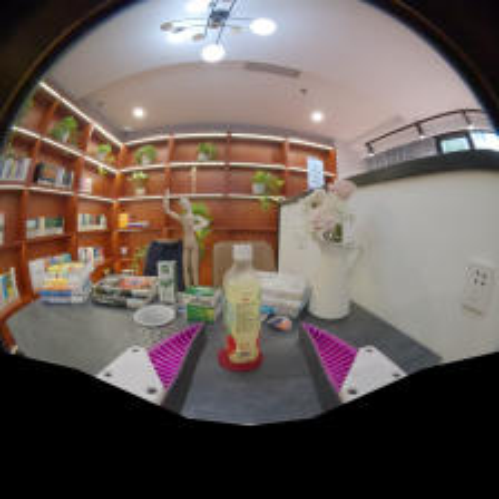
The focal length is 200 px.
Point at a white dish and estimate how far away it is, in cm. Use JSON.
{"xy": [154, 317], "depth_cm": 33.0}
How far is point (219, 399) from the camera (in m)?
0.220
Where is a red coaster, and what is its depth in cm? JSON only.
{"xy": [241, 366], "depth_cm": 29.7}
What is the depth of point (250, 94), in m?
1.609
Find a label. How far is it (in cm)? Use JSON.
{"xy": [243, 306], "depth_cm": 27.6}
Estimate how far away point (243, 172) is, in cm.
251.0
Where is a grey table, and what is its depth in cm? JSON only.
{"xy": [246, 390], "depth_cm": 24.4}
